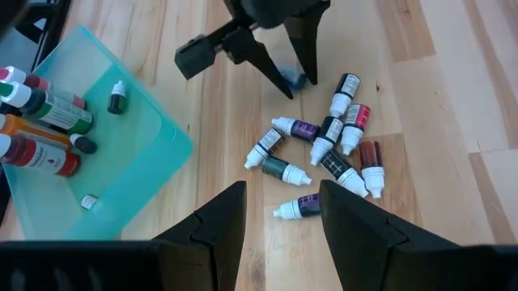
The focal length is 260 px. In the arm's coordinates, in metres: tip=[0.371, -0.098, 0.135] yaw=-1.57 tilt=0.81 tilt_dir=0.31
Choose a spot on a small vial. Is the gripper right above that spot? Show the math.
Small vial: at (278, 168)
Where the gripper would land: (320, 230)
Error right in the picture ≈ -0.033 m
Error up in the picture ≈ 0.055 m
Picture right, in the arm's axes = (cos(yaw), sin(yaw)) = (cos(-1.57), sin(-1.57)) = (0.001, -1.000)
Picture up, in the arm's axes = (-sin(yaw), cos(yaw)) = (1.000, 0.001)
Move = error right * picture right + error up * picture up = -0.033 * (0.001, -1.000) + 0.055 * (1.000, 0.001) = (0.055, 0.033) m
New position = tip + move = (0.371, -0.098) + (0.055, 0.033) = (0.426, -0.065) m
Length of the move = sqrt(0.055^2 + 0.033^2) = 0.064 m
Lined up (within 0.02 m)? 0.064 >= 0.02, so no
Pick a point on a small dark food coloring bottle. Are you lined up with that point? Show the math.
Small dark food coloring bottle: at (332, 126)
Where the gripper would land: (320, 230)
Error right in the picture ≈ 0.020 m
Error up in the picture ≈ 0.088 m
Picture right, in the arm's axes = (cos(yaw), sin(yaw)) = (cos(-1.57), sin(-1.57)) = (0.001, -1.000)
Picture up, in the arm's axes = (-sin(yaw), cos(yaw)) = (1.000, 0.001)
Move = error right * picture right + error up * picture up = 0.020 * (0.001, -1.000) + 0.088 * (1.000, 0.001) = (0.088, -0.020) m
New position = tip + move = (0.371, -0.098) + (0.088, -0.020) = (0.459, -0.118) m
Length of the move = sqrt(0.088^2 + (-0.020)^2) = 0.090 m
Lined up (within 0.02 m)? 0.090 >= 0.02, so no
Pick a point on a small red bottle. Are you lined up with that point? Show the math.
Small red bottle: at (26, 153)
Where the gripper would land: (320, 230)
Error right in the picture ≈ -0.322 m
Error up in the picture ≈ 0.089 m
Picture right, in the arm's axes = (cos(yaw), sin(yaw)) = (cos(-1.57), sin(-1.57)) = (0.001, -1.000)
Picture up, in the arm's axes = (-sin(yaw), cos(yaw)) = (1.000, 0.001)
Move = error right * picture right + error up * picture up = -0.322 * (0.001, -1.000) + 0.089 * (1.000, 0.001) = (0.089, 0.322) m
New position = tip + move = (0.371, -0.098) + (0.089, 0.322) = (0.460, 0.224) m
Length of the move = sqrt(0.089^2 + 0.322^2) = 0.334 m
Lined up (within 0.02 m)? 0.334 >= 0.02, so no
